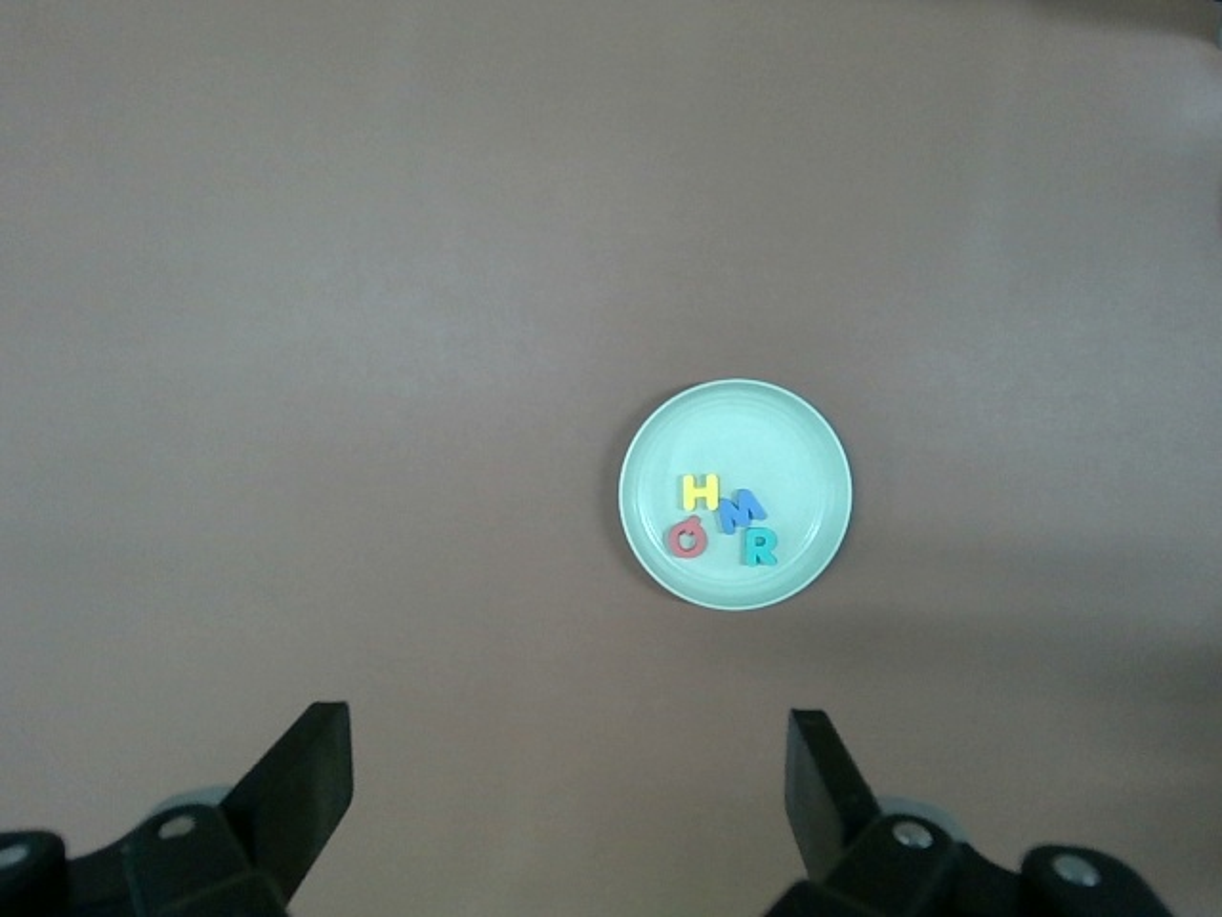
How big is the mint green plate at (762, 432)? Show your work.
Physical size ≈ 20.0 cm
Edge pixels: (619, 494), (852, 494)
Size in pixels = 852 - 619 = 233 px
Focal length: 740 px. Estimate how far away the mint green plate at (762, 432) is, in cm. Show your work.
Distance = focal length × physical size / size in pixels = 740 × 20.0 / 233 = 63.5 cm
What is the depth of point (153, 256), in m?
0.650
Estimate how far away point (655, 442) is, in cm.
64.7
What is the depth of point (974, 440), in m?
0.654
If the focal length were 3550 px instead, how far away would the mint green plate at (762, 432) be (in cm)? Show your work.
Distance = focal length × physical size / size in pixels = 3550 × 20.0 / 233 = 304.7 cm
